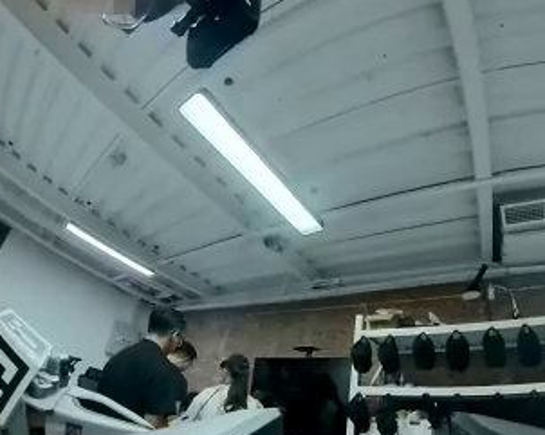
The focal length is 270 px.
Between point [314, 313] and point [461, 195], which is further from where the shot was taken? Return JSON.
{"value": "point [314, 313]"}
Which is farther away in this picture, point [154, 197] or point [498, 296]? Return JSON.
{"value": "point [154, 197]"}
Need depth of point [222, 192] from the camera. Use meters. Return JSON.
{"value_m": 2.53}
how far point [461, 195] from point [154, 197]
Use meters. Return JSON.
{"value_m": 2.89}
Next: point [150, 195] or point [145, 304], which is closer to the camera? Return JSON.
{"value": "point [150, 195]"}
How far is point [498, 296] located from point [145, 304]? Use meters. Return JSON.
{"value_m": 5.92}
